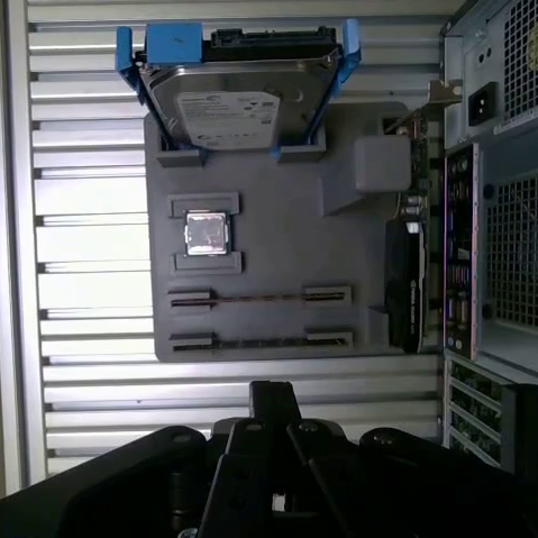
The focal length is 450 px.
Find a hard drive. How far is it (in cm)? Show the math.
Position in the image: (237, 108)
Endpoints: (134, 87), (340, 84)
Size in pixels = sqrt((340 - 134)^2 + (87 - 84)^2) = 206 px
Physical size: about 10.9 cm
Depth = focal length * physical size / size in pixels = 450 * 10.9 / 206 = 23.8 cm
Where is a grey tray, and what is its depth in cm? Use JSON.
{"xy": [297, 226], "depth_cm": 36.2}
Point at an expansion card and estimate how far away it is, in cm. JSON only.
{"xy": [402, 282], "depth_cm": 30.3}
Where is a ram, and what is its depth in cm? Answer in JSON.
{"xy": [261, 298], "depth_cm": 36.2}
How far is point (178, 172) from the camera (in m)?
0.358
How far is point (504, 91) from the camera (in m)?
0.302
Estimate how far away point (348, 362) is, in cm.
37.5
